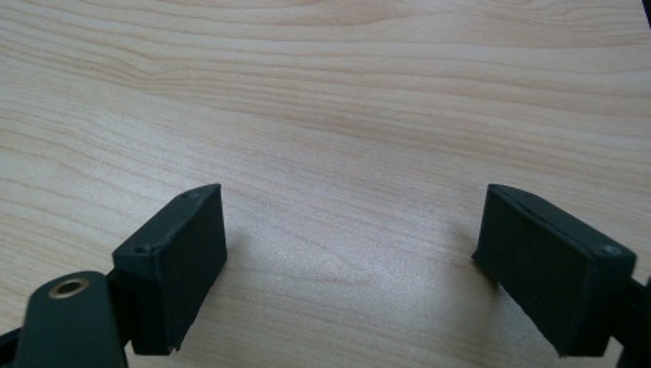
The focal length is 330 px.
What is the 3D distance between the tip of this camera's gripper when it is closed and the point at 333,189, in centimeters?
0.8

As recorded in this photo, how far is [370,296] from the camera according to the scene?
97 mm

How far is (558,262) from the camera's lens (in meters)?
0.064

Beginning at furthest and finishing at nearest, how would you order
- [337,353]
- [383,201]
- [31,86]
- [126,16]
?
[126,16] → [31,86] → [383,201] → [337,353]

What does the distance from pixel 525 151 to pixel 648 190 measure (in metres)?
0.041

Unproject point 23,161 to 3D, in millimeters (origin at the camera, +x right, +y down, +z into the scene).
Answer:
(-109, -8, 120)

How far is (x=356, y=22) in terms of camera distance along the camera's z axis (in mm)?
157

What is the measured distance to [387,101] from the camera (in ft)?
0.437

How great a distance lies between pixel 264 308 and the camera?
0.315ft

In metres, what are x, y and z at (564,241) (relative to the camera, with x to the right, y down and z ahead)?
(0.045, 0.011, 0.062)

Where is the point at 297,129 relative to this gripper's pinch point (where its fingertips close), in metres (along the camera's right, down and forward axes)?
(-0.019, -0.027, 0.014)

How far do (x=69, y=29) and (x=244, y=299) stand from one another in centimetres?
15.4

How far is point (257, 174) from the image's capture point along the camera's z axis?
118mm

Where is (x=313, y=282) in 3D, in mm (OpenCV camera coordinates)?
(-3, 30, 99)

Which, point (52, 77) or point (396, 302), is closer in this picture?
point (396, 302)

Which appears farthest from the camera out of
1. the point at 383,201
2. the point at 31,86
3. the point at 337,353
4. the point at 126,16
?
the point at 126,16

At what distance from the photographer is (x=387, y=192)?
0.374ft

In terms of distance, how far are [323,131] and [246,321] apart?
7.0cm

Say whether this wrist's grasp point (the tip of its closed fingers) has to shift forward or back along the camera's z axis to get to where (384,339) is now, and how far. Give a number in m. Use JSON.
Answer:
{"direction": "back", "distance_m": 0.020}

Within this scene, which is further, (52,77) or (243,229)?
(52,77)

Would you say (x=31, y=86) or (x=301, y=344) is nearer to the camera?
(x=301, y=344)

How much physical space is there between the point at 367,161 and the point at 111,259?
89 millimetres

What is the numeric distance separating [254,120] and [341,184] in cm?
4.4

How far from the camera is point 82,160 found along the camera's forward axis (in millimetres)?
121

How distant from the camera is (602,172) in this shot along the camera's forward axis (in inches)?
4.63

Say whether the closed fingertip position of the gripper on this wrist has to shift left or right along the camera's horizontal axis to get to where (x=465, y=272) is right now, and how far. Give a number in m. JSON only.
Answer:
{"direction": "right", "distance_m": 0.034}

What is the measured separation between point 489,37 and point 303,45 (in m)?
0.085
